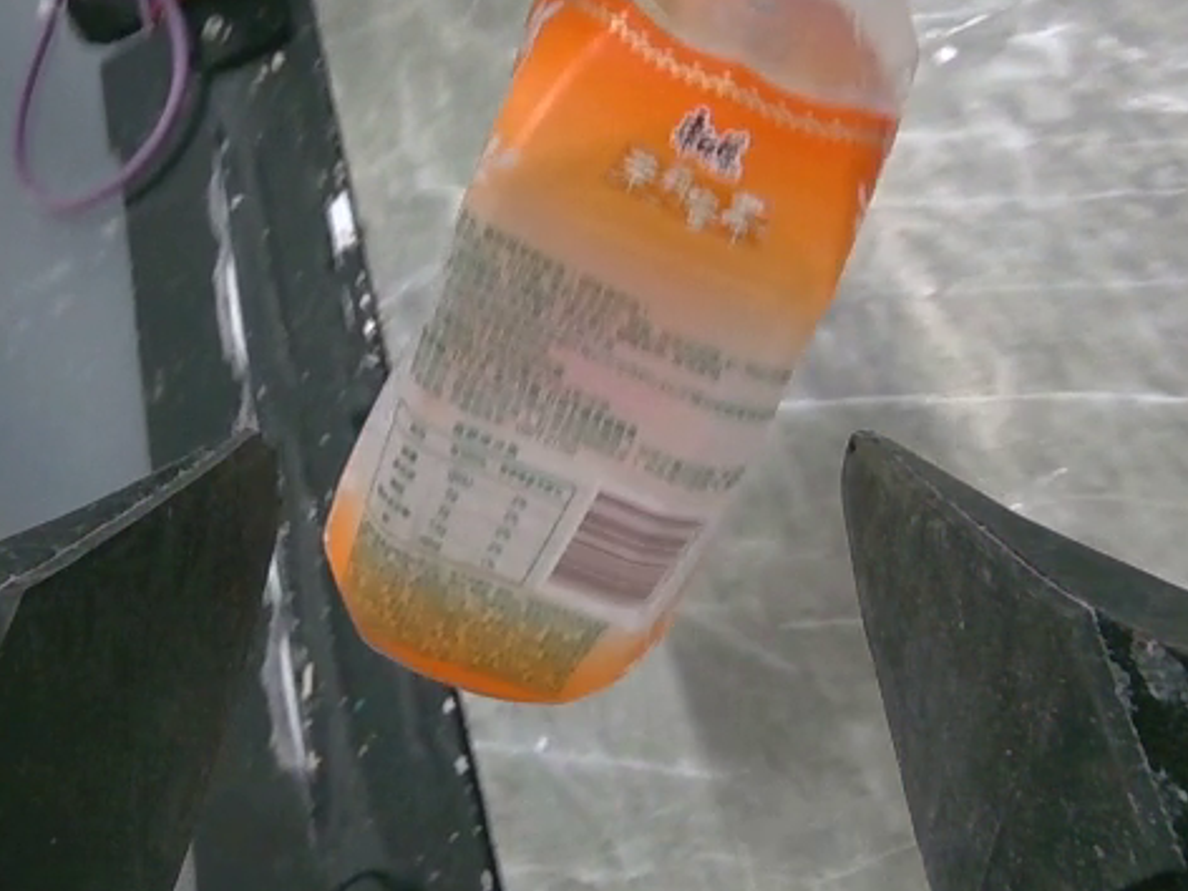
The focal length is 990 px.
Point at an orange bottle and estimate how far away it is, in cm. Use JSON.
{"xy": [635, 315], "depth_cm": 14.5}
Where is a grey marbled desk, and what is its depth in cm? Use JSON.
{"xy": [1179, 242], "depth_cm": 33.2}
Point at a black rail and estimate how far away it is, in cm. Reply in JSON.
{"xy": [275, 164], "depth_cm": 47.4}
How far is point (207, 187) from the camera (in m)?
0.479
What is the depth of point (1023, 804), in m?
0.085
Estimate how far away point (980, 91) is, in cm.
37.3
